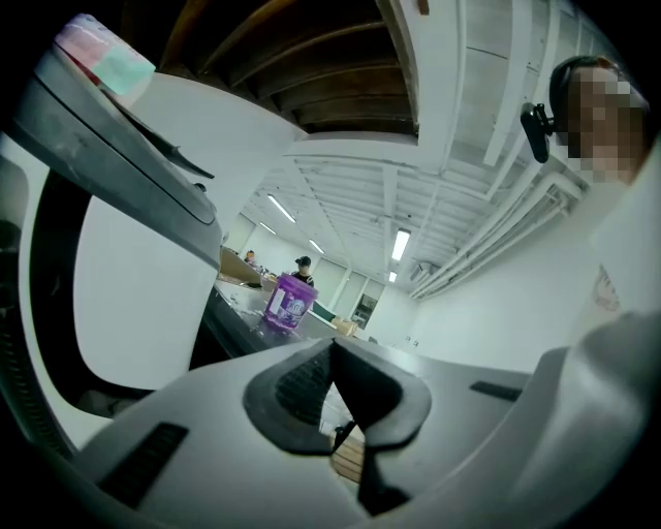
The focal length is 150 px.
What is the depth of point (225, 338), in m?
0.370
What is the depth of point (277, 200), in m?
3.540
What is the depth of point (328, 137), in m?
1.397
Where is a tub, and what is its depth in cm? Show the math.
Pixel: (289, 301)
Endpoints: (272, 295), (305, 312)
Size in the image = sqrt((305 - 272)**2 + (312 - 295)**2) = 37 px
True size ~ 12.9 cm
Depth = focal length * true size / size in the image = 150 * 12.9 / 37 = 52.3 cm
